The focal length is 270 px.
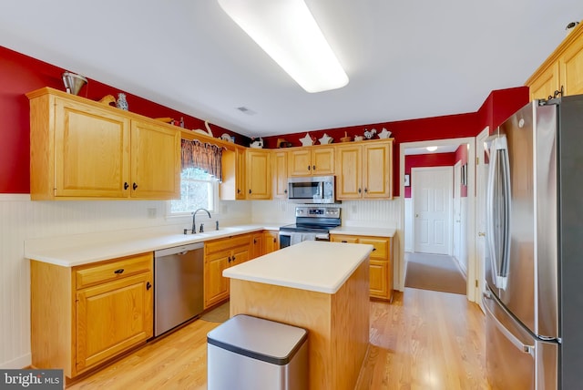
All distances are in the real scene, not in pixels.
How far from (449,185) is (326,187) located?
3.68 metres

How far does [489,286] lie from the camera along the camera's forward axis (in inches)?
71.1

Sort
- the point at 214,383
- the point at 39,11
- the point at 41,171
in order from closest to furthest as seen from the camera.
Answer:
the point at 214,383 < the point at 39,11 < the point at 41,171

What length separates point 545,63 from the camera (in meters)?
1.71

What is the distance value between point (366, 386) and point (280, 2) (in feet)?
8.14

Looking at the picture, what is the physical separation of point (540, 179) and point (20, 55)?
11.3ft

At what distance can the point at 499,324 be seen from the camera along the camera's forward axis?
5.26 feet

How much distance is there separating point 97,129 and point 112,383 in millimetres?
1956

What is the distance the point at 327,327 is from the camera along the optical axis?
4.45 ft

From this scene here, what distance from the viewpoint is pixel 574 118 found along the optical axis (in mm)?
1200

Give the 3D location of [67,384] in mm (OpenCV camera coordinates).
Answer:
(-1591, 1351, 1890)

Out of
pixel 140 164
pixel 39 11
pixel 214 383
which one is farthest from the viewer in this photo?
pixel 140 164

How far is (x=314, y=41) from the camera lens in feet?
5.55

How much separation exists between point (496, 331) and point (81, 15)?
3249 mm

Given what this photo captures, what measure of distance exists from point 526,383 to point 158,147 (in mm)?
3278

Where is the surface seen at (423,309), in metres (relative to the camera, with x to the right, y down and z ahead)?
(1.58, 1.37, 3.19)

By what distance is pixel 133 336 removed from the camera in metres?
2.23

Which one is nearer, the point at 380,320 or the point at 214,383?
the point at 214,383

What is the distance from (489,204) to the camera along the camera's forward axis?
172 centimetres

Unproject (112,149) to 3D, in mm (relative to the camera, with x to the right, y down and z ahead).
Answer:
(-1572, -396, 2332)

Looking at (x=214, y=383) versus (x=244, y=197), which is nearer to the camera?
(x=214, y=383)

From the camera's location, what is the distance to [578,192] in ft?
3.90

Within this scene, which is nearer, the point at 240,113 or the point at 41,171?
the point at 41,171
